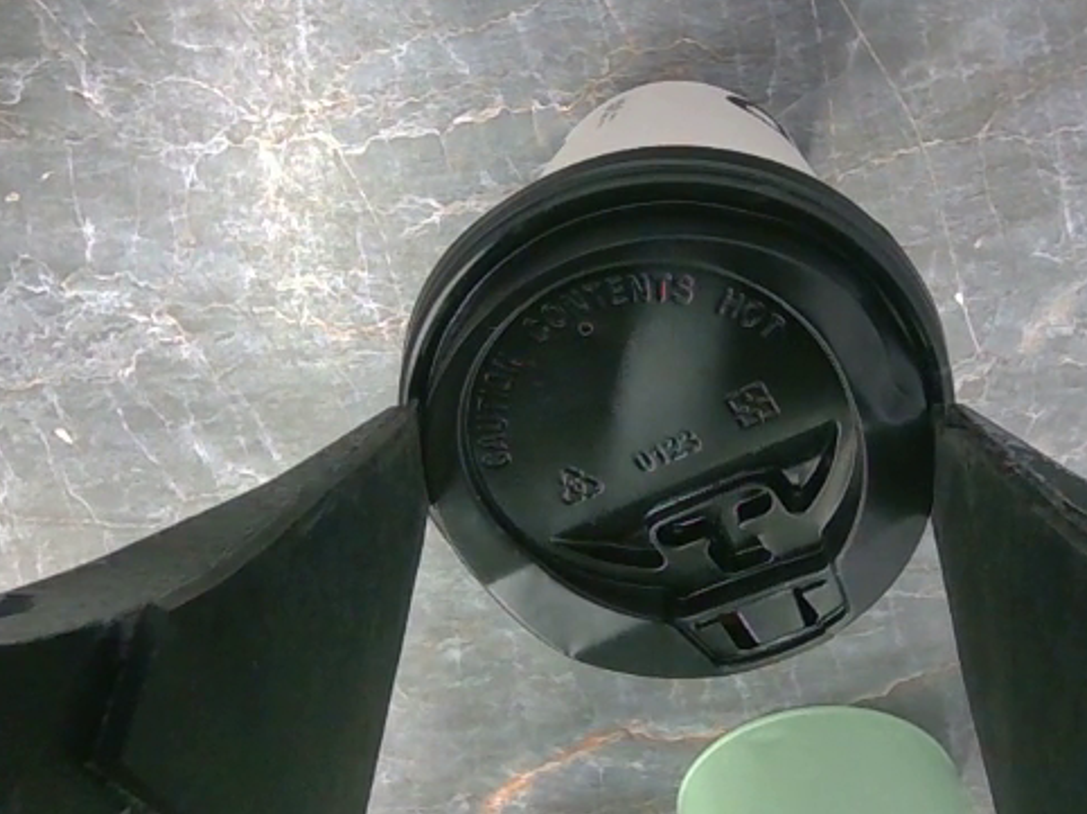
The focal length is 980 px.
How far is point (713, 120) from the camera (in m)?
0.18
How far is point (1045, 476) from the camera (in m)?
0.11
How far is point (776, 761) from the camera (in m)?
0.33
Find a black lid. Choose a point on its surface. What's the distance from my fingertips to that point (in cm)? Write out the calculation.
Where the fingertips would meet: pixel (677, 426), depth ~ 15.0 cm
Black lid: pixel (673, 416), depth ~ 14.4 cm
Ahead = object depth - fingertip depth = 14.4 - 15.0 = -0.6 cm
Right of the fingertips ~ -0.1 cm
Down from the fingertips ~ -0.2 cm
Total distance = sqrt(ahead**2 + right**2 + down**2) = sqrt((-0.6)**2 + (-0.1)**2 + (-0.2)**2) = 0.6 cm
